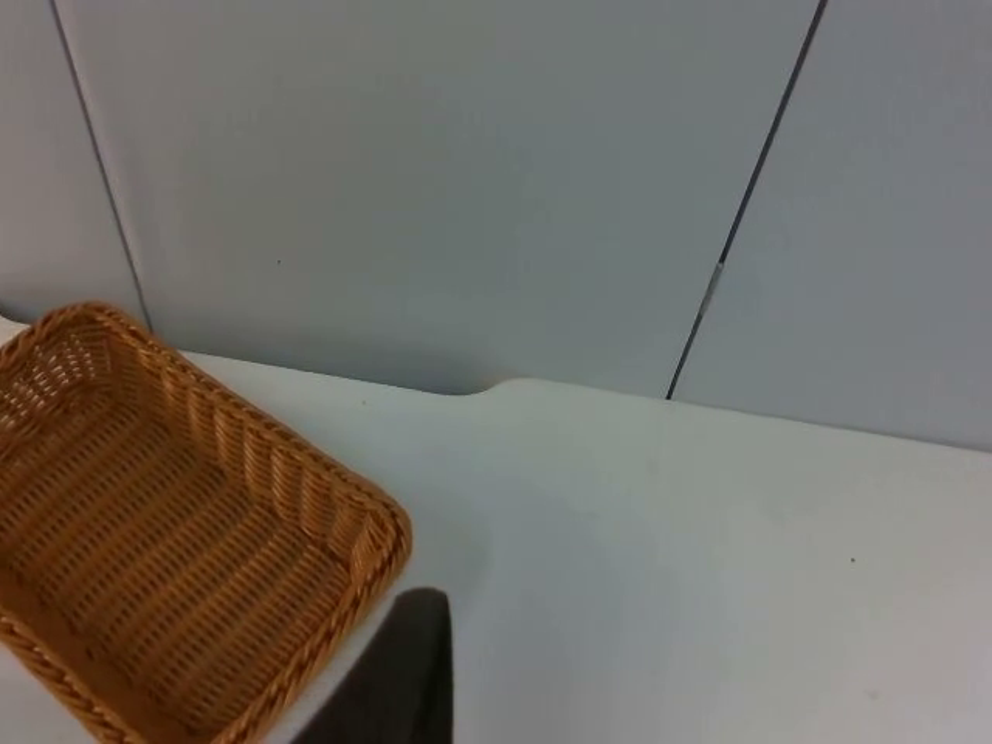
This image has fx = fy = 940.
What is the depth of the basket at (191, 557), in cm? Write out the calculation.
True span ≈ 19.6 cm
Edges: (46, 684), (240, 399)
Span in the image = √((240 − 46)² + (684 − 399)²) = 345 px
Depth = focal length × true span / span in the image = 940 × 19.6 / 345 = 53.4 cm
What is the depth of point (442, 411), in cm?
69.3
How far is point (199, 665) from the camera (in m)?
0.55
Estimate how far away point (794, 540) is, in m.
0.65
